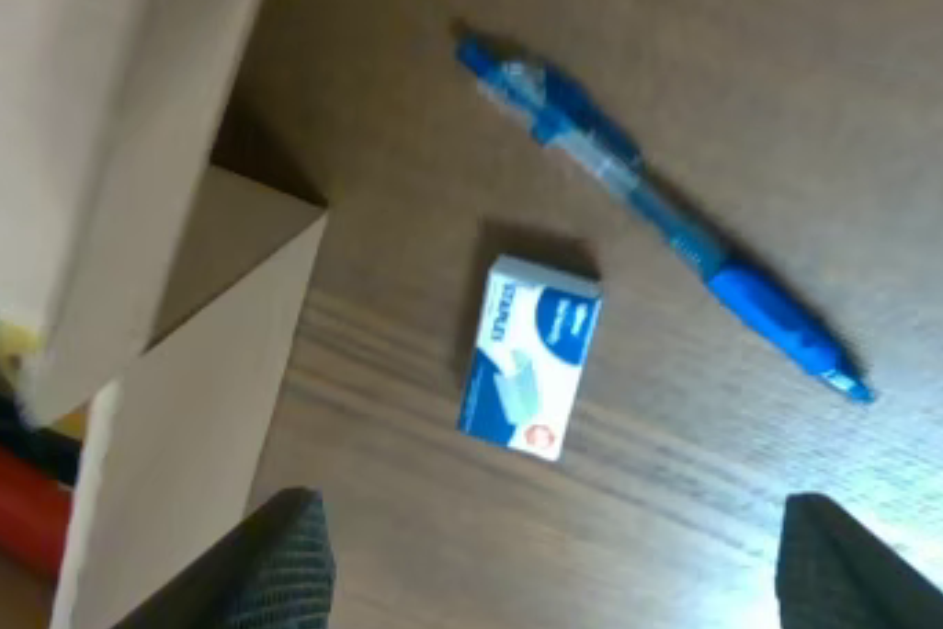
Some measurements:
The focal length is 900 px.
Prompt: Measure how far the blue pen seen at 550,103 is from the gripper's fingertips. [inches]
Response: 5.8

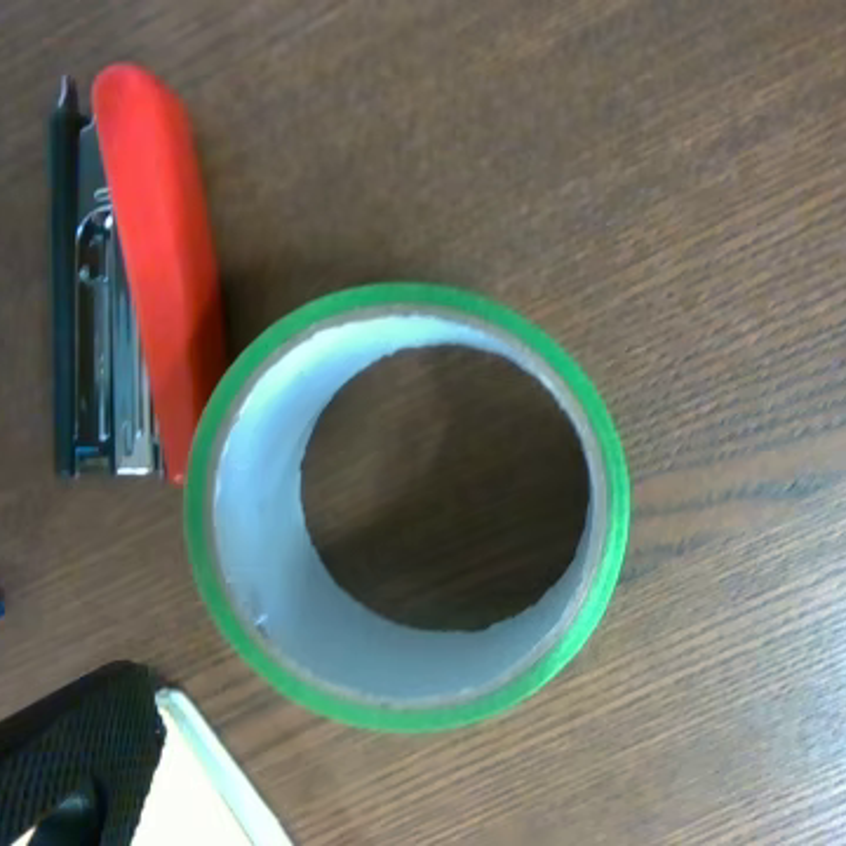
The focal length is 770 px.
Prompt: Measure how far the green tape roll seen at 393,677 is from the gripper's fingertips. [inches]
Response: 3.0

